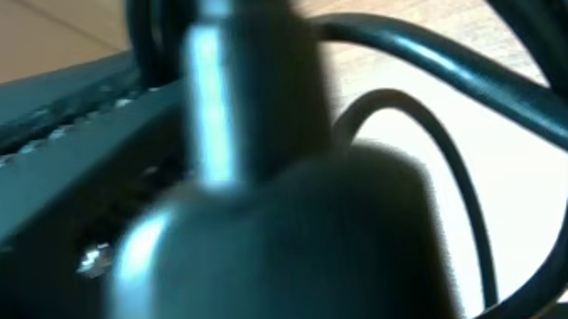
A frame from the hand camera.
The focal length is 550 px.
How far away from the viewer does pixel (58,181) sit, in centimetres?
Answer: I'd estimate 10.1 centimetres.
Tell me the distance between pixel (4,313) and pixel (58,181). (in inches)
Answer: I get 1.0 inches.
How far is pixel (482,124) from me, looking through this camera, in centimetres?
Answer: It's 41.1 centimetres away.
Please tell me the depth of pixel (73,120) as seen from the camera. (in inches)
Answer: It's about 4.6 inches away.
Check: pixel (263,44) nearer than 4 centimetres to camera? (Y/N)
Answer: N.
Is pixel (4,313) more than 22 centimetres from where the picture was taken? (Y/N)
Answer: N.
